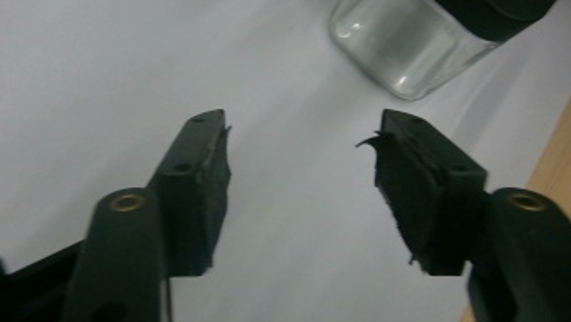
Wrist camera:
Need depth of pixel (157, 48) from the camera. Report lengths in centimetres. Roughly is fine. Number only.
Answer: 19
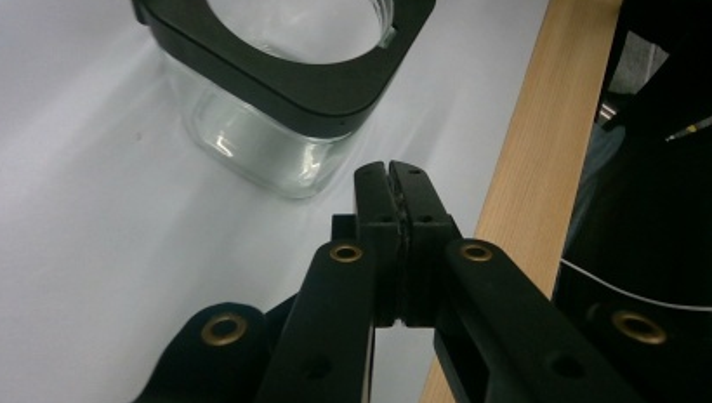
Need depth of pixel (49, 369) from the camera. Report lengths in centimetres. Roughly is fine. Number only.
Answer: 13
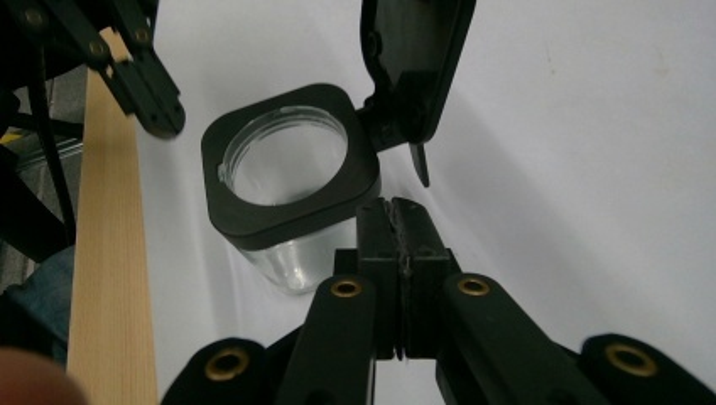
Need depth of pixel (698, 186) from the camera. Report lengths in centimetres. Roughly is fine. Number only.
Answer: 22
